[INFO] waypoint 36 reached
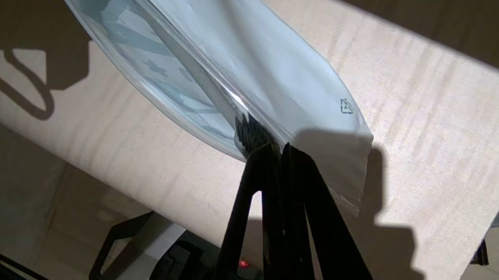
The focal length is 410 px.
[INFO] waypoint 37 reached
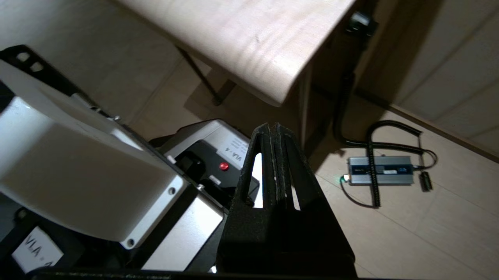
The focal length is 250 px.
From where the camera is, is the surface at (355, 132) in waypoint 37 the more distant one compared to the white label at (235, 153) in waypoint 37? Yes
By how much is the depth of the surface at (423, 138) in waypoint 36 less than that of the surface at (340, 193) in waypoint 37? 75.8 centimeters
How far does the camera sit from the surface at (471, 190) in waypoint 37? 93.7 centimeters
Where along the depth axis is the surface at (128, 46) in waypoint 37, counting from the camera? 151.2 centimeters
